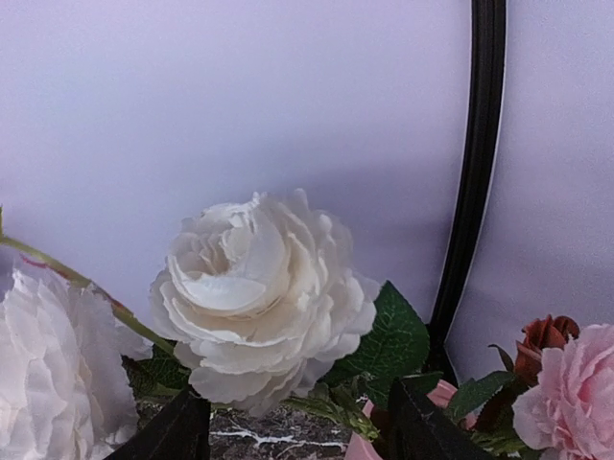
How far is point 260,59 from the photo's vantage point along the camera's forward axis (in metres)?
0.307

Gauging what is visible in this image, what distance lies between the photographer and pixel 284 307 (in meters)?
0.085

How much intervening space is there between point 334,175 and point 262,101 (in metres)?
0.125

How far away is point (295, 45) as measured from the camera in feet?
0.985

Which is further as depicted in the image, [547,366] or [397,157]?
[397,157]

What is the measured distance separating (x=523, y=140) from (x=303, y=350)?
35.3cm

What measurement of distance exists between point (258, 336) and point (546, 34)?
35.3 centimetres

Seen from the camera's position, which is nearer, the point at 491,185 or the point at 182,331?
the point at 182,331

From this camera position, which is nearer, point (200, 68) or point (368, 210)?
point (200, 68)

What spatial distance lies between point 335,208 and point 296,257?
33.2 cm

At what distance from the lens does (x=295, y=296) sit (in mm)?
86

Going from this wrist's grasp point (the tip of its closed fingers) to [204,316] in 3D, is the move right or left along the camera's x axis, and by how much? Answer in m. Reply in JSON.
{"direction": "left", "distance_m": 0.026}

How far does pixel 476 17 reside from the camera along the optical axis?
27.5 cm

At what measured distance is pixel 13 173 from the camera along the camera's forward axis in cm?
33.8

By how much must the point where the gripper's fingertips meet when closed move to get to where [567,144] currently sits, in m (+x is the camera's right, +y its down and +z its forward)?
(0.250, -0.132, 0.134)

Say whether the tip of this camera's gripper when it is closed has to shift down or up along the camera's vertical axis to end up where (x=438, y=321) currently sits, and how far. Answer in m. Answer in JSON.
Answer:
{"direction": "down", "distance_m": 0.116}

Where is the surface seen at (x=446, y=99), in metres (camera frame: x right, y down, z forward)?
(0.176, -0.156, 0.342)

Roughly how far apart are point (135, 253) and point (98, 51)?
279 millimetres

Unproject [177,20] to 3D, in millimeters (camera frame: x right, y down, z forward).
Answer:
(-123, -213, 271)

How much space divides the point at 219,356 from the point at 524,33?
1.262ft

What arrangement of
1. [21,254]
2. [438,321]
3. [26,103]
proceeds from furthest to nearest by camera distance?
[438,321] → [21,254] → [26,103]

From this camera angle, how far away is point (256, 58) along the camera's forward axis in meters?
0.306

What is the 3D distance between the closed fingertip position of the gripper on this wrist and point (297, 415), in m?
0.448

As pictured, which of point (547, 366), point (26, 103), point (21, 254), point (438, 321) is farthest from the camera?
point (438, 321)

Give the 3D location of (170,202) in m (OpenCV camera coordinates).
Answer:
(-0.161, -0.035, 0.393)

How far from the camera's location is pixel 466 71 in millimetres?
322

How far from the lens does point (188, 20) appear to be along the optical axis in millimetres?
273
